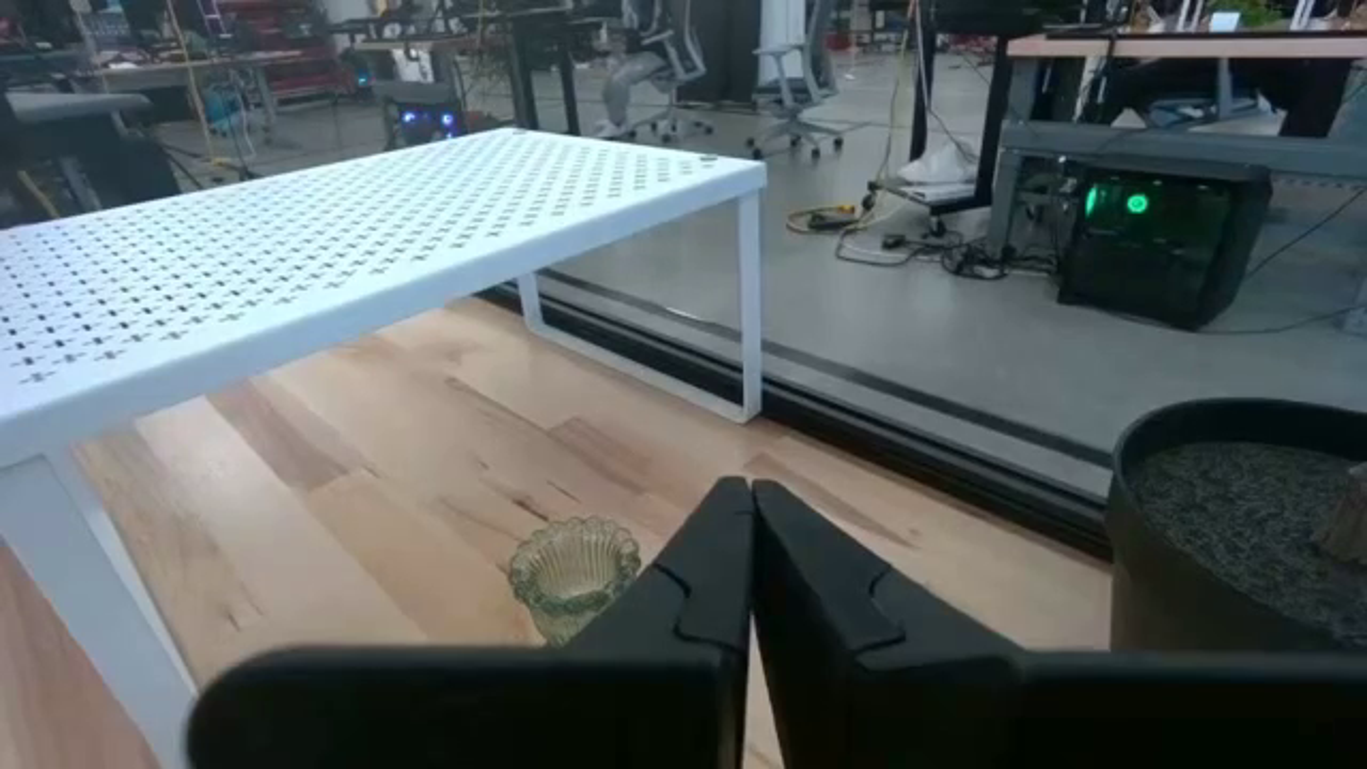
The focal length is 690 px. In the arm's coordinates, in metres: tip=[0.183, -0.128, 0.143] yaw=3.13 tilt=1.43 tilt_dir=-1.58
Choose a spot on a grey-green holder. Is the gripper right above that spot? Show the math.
Grey-green holder: at (571, 575)
Where the gripper would land: below the picture
Error right in the picture ≈ -0.051 m
Error up in the picture ≈ 0.073 m
Picture right, in the arm's axes = (cos(yaw), sin(yaw)) = (cos(3.13), sin(3.13)) = (-1.000, 0.012)
Picture up, in the arm's axes = (-sin(yaw), cos(yaw)) = (-0.012, -1.000)
Move = error right * picture right + error up * picture up = -0.051 * (-1.000, 0.012) + 0.073 * (-0.012, -1.000) = (0.050, -0.074) m
Goal = tip + move = (0.183, -0.128) + (0.050, -0.074) = (0.233, -0.202) m
Distance to move = sqrt(0.050^2 + (-0.074)^2) = 0.089 m
Lined up (within 0.02 m)? 0.089 >= 0.02, so no
